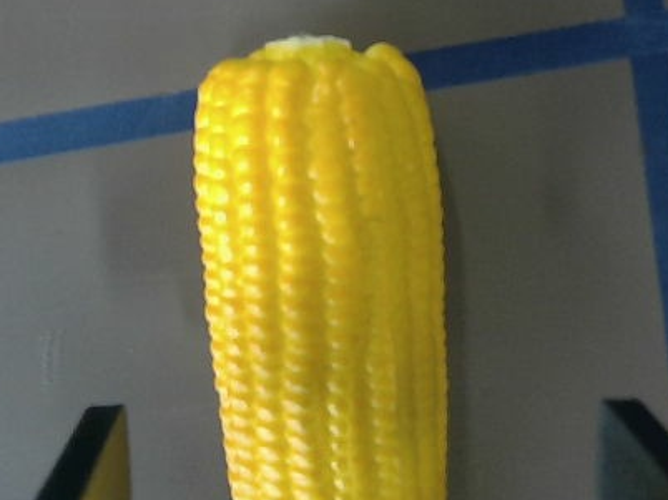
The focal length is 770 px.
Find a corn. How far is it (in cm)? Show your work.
Location: (316, 183)
Opposite edges: (205, 294), (443, 285)
Size in the image = sqrt((443 - 205)^2 + (294 - 285)^2) = 238 px
True size ≈ 4.9 cm
Depth = focal length * true size / size in the image = 770 * 4.9 / 238 = 15.9 cm
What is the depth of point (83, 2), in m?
0.18
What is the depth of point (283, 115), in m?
0.14
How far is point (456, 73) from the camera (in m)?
0.19
